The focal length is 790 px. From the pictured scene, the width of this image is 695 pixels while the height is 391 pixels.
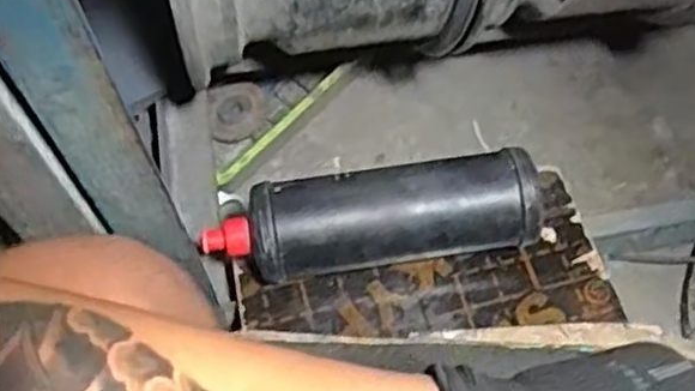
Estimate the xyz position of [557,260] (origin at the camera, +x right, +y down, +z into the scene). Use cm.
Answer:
(18.2, 5.7, 67.2)

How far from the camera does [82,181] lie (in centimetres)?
46.6

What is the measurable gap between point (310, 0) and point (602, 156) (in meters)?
0.470

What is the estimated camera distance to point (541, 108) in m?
0.944

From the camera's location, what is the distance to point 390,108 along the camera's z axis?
95.4cm

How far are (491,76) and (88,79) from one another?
2.164 feet

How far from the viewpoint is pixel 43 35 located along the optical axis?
34.8 cm

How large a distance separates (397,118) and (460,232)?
347 millimetres

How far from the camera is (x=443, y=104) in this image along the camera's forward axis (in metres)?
0.960

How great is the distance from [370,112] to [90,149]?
0.547m

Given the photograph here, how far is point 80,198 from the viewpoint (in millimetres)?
481

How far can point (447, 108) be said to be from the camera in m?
0.959

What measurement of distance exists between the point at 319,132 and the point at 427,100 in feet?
0.458

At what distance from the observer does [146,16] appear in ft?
2.726

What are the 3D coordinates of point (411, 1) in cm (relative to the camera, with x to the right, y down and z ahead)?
(5.1, -15.1, 62.0)

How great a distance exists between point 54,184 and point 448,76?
59.7cm

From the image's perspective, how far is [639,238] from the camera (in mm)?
714

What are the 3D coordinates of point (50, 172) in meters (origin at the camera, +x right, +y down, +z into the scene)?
(-0.169, -0.013, 0.455)
